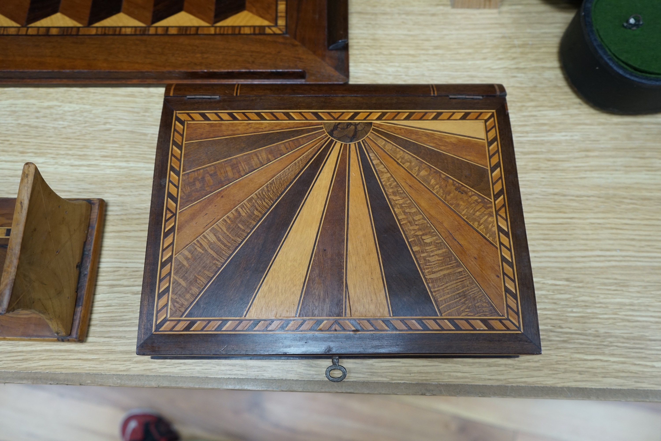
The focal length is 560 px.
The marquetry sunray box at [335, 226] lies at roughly 513 mm from the camera.
